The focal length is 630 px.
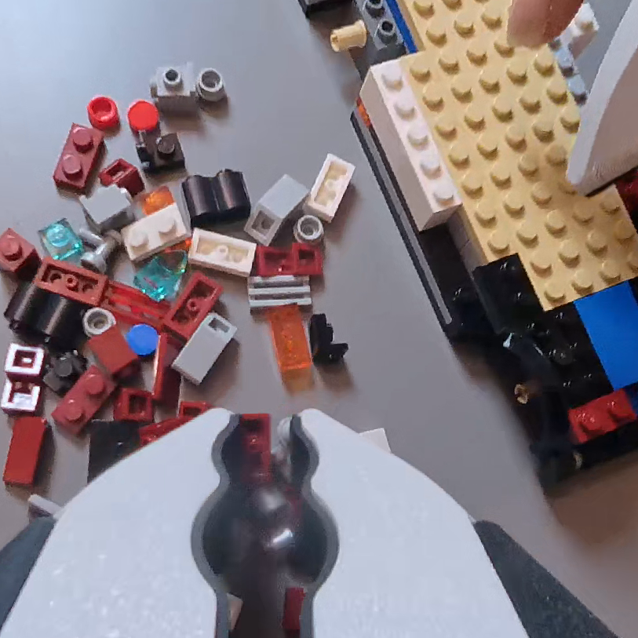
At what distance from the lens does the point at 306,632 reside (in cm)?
7.1

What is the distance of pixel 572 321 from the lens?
0.161 metres

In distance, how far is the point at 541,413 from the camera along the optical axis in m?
0.159

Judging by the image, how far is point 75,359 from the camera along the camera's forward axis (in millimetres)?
150

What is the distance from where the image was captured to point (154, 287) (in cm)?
16.0

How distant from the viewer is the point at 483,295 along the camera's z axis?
16.3cm

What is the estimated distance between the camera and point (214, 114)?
0.608 feet

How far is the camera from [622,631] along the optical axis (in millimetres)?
158
